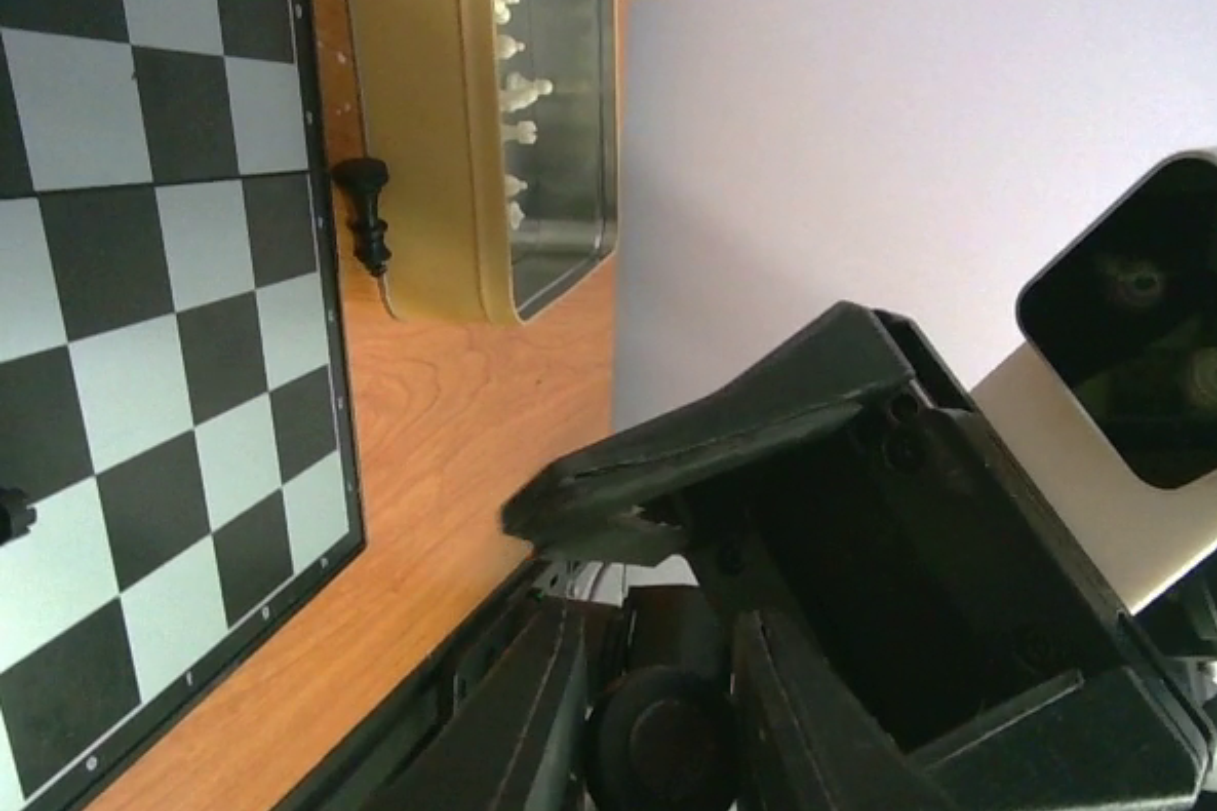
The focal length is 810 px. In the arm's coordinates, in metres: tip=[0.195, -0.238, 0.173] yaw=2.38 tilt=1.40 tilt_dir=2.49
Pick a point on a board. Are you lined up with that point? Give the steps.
Board: at (175, 403)
Where the gripper would land if it went straight down: (661, 659)
Gap right in the image ~ 0.089 m, after correcting for the viewing angle (in raw pixels, the point is left of the landing spot)
Gap up in the image ~ -0.011 m, after correcting for the viewing angle (in raw pixels, the point is above the landing spot)
Image right, in the arm's axes = (cos(yaw), sin(yaw)) = (cos(2.38), sin(2.38)) = (-0.724, 0.690)
Image up, in the arm's axes = (-sin(yaw), cos(yaw)) = (-0.690, -0.724)
Move = gap right * image right + gap up * image up = 0.089 * (-0.724, 0.690) + (-0.011) * (-0.690, -0.724) = (-0.057, 0.069) m
New position = tip + move = (0.195, -0.238) + (-0.057, 0.069) = (0.138, -0.169) m
Distance to move = sqrt((-0.057)**2 + 0.069**2) = 0.089 m
Lined up (within 0.02 m)? 0.089 >= 0.02, so no
